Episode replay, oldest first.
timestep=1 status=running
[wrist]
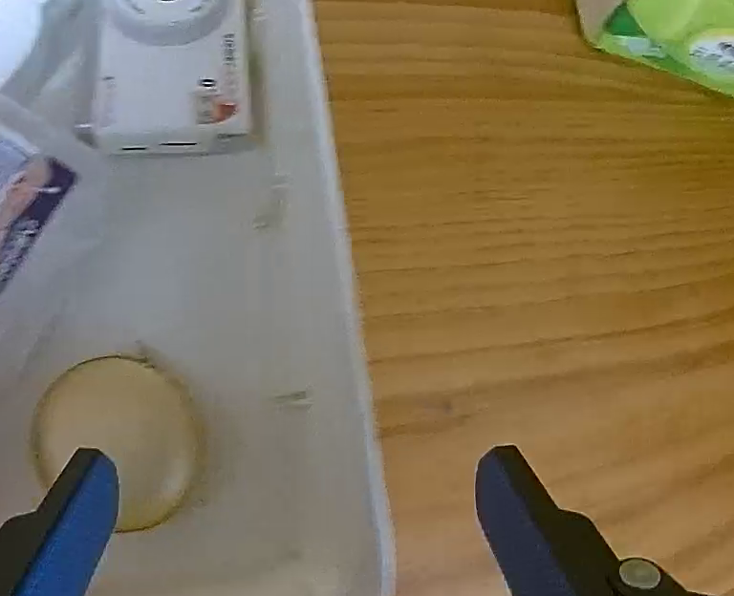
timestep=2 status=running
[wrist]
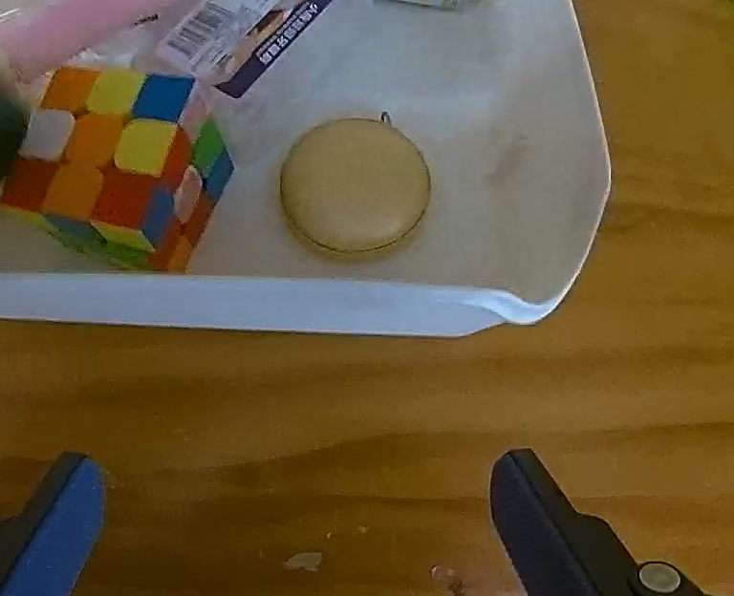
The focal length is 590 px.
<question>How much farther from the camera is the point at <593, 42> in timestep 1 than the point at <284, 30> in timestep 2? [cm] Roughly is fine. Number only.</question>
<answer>4</answer>
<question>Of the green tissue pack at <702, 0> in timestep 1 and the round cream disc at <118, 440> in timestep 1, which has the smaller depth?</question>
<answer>round cream disc</answer>
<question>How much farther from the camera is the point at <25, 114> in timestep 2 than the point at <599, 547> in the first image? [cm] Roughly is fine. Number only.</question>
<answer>8</answer>
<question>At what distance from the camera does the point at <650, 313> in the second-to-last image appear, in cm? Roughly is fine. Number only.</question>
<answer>23</answer>
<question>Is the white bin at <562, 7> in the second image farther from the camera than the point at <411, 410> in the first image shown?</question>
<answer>No</answer>
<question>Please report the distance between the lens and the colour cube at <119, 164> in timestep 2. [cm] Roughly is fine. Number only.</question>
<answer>16</answer>
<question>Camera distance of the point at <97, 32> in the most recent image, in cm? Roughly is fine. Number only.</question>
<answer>18</answer>
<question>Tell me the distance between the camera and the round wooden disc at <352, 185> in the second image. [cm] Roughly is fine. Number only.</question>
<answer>20</answer>
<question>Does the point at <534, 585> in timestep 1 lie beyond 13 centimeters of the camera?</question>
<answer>No</answer>
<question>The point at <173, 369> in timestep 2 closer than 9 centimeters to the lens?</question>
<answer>No</answer>
